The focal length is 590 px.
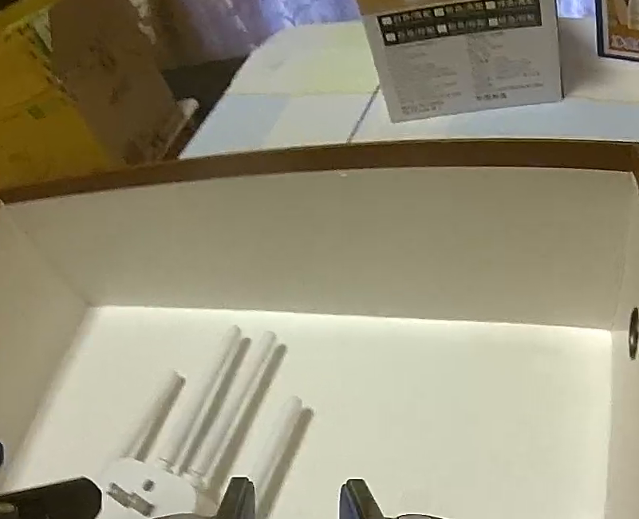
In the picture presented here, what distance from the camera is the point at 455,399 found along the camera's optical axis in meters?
0.278

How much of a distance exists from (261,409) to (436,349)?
96 mm

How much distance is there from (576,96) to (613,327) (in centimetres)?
21.8

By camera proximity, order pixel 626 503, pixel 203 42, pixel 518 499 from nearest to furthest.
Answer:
pixel 626 503 < pixel 518 499 < pixel 203 42

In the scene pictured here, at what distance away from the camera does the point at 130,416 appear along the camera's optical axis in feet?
1.069

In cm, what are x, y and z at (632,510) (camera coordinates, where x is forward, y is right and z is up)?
(16.3, 10.3, -7.7)

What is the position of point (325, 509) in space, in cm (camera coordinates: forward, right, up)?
(25.8, 0.3, -11.4)

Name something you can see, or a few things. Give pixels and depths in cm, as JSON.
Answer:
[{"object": "box", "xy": [338, 246], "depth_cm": 28.6}]

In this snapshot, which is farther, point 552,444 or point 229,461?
point 229,461

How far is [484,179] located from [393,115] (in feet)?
0.732

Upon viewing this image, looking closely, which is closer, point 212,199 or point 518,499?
point 518,499

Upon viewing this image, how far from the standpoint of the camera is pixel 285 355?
1.061 feet

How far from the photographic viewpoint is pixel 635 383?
0.192 meters

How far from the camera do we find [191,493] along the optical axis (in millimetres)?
247

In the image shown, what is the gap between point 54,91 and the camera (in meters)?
0.938

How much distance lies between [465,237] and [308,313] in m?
0.113

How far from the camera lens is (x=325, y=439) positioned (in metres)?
0.283

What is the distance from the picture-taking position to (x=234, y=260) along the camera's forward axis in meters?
0.315
